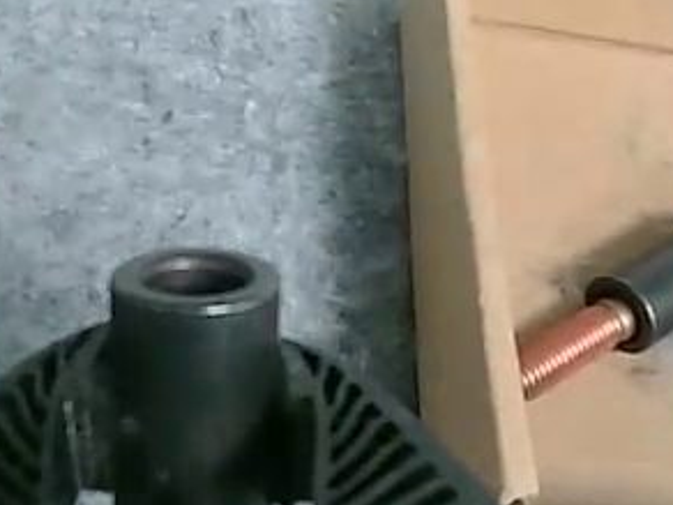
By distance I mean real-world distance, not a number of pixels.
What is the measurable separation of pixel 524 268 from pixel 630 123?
2.37 inches

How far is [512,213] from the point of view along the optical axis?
243 millimetres

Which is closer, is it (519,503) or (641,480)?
(519,503)

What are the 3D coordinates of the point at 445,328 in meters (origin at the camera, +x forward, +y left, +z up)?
(0.198, -0.020, -0.014)

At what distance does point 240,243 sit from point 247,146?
0.027 metres

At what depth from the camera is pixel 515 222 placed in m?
0.242

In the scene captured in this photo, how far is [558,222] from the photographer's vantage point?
0.803 ft

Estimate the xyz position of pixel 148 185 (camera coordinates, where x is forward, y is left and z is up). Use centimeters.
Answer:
(22.5, 4.1, 1.5)

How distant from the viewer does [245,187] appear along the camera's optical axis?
0.231 meters

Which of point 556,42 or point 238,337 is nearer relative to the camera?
point 238,337

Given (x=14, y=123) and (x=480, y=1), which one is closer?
(x=14, y=123)

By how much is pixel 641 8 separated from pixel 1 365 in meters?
0.185

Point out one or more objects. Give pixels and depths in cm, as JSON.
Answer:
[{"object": "sleeve", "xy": [192, 347], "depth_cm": 11.0}]

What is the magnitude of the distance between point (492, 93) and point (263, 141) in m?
0.063

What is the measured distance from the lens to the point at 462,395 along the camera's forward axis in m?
0.184

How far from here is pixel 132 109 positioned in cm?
23.5

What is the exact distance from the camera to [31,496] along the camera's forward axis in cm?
9.6

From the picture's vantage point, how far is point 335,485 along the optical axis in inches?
4.04
